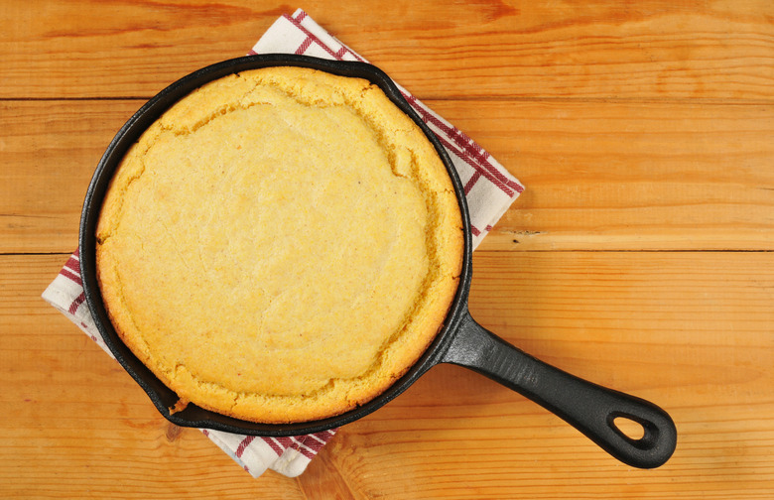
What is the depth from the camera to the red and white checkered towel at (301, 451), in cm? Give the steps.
Opposite edges: (464, 132), (204, 434)
True size across the line of sight ≈ 22.3 cm
Apparent size = √((464 - 204)² + (434 - 132)²) = 399 px
Focal length ≈ 1120 px
Distance = focal length · true size / apparent size = 1120 · 22.3 / 399 = 62.6 cm
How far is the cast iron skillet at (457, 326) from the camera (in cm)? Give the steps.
Opposite edges: (123, 367), (668, 416)
True size across the line of sight ≈ 27.8 cm
Apparent size = √((668 - 123)² + (416 - 367)²) = 547 px
Distance = focal length · true size / apparent size = 1120 · 27.8 / 547 = 56.9 cm
